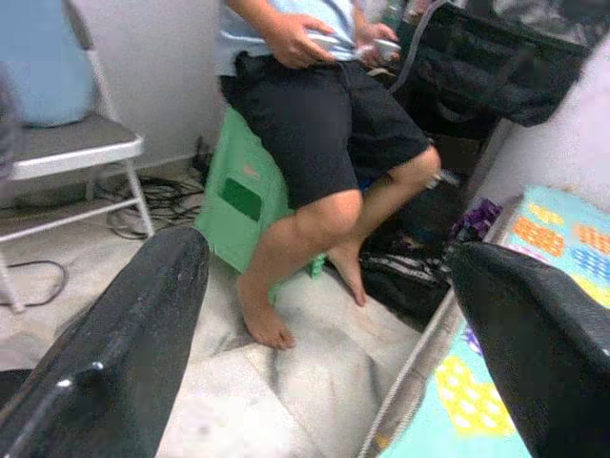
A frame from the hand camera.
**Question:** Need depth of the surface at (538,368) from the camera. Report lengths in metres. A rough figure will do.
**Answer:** about 0.07 metres

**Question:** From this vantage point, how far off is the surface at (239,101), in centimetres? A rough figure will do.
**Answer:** about 86 centimetres

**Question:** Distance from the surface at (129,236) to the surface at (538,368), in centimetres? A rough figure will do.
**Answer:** about 130 centimetres

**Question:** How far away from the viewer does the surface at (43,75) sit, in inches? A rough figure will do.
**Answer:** about 36 inches

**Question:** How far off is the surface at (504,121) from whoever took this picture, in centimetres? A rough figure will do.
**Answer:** about 108 centimetres

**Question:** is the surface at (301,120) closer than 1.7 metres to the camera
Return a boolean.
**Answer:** true

